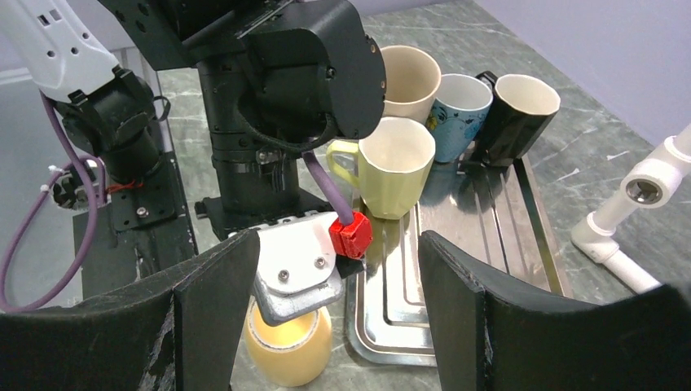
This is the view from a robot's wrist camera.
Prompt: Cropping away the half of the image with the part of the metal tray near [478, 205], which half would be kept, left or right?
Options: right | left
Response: left

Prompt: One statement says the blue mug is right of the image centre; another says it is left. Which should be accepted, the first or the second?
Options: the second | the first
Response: the first

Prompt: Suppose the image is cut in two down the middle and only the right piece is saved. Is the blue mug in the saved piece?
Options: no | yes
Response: yes

